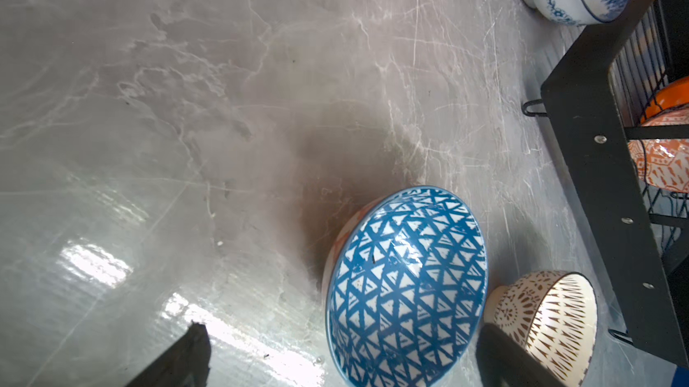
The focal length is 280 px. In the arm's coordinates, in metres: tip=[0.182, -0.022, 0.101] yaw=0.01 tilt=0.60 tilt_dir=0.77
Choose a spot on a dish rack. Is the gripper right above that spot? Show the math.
Dish rack: pixel (658, 285)
Going straight down, the gripper lands at: (276, 258)
Offset right in the picture ≈ 0.389 m
Offset up in the picture ≈ -0.068 m
Picture right, in the arm's axes = (cos(yaw), sin(yaw)) = (cos(0.01), sin(0.01)) = (1.000, 0.010)
Picture up, in the arm's axes = (-sin(yaw), cos(yaw)) = (-0.010, 1.000)
Move = offset right * picture right + offset up * picture up = 0.389 * (1.000, 0.010) + (-0.068) * (-0.010, 1.000) = (0.390, -0.064) m
Target = tip + move = (0.182, -0.022) + (0.390, -0.064) = (0.572, -0.086) m
Length of the move = sqrt(0.390^2 + (-0.064)^2) = 0.395 m
Lined up (within 0.02 m)? 0.395 >= 0.02, so no
